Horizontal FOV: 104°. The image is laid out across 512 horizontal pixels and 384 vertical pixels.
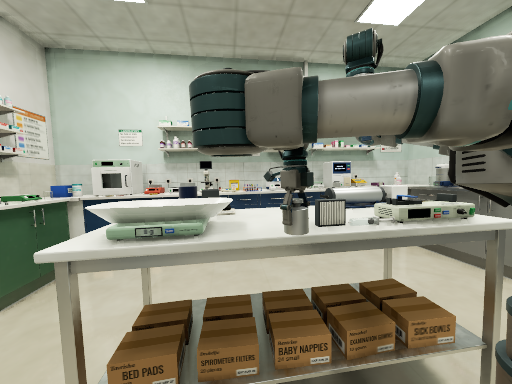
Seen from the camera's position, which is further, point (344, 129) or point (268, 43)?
point (268, 43)

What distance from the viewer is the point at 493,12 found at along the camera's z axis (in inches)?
94.69

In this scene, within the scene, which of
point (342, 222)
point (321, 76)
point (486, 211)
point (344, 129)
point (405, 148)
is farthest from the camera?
point (405, 148)

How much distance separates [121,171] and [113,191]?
27.8 cm

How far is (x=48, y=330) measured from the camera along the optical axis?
1.489 metres

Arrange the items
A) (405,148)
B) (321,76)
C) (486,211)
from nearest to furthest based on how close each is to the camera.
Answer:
(486,211) → (321,76) → (405,148)

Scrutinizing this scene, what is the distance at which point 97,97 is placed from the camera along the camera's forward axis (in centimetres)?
294.4

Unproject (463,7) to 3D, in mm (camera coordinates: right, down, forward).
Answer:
(2401, -2135, 2322)

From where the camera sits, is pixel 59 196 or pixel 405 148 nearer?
pixel 59 196

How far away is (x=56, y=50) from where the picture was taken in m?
2.837

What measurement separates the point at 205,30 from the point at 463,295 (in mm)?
3978

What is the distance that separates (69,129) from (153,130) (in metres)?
1.153

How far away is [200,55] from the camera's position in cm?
308.9

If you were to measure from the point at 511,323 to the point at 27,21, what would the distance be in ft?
14.270

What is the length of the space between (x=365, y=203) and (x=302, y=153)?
1.077 metres

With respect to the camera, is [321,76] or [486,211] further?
[321,76]

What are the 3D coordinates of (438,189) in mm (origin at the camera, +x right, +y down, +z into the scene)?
(2364, -32, 2599)

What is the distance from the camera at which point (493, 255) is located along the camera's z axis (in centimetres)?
88.4

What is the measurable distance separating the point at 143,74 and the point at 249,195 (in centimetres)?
242.9

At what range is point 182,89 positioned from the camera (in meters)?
3.100

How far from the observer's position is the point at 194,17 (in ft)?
7.762

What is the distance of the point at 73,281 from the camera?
65.8 centimetres

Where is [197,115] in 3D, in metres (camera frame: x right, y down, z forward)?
(-0.064, -0.084, 0.220)
